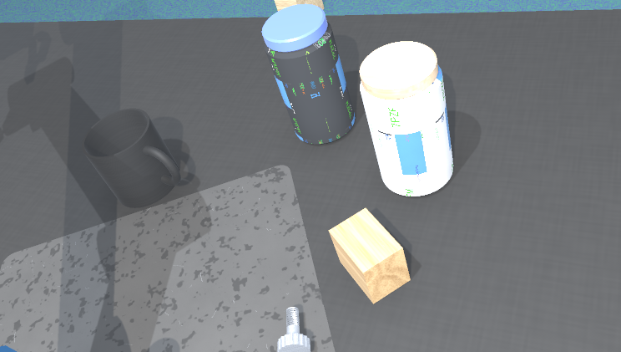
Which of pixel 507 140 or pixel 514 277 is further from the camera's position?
pixel 507 140

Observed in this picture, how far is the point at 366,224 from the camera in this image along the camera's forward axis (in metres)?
0.539

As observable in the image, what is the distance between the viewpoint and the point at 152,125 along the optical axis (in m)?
0.686

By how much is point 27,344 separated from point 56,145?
0.335m

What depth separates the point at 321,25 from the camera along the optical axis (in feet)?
2.001

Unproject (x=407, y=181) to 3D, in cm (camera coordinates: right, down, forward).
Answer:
(9.7, 0.5, 59.3)

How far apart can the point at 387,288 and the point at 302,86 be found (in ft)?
0.779

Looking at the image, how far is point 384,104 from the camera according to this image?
0.529 meters

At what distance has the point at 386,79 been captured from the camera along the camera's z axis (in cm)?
52.3

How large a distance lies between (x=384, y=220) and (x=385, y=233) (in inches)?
3.10

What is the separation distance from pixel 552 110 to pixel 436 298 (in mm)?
266

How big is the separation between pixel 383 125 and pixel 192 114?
0.359 m

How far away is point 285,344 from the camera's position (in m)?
0.503

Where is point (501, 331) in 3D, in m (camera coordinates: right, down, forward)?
(0.159, 0.129, 0.492)

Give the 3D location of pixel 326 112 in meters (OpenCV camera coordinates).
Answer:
(0.018, -0.072, 0.667)

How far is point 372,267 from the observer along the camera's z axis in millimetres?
507

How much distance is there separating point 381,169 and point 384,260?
0.132 metres

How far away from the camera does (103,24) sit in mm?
1089

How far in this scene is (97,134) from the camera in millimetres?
709
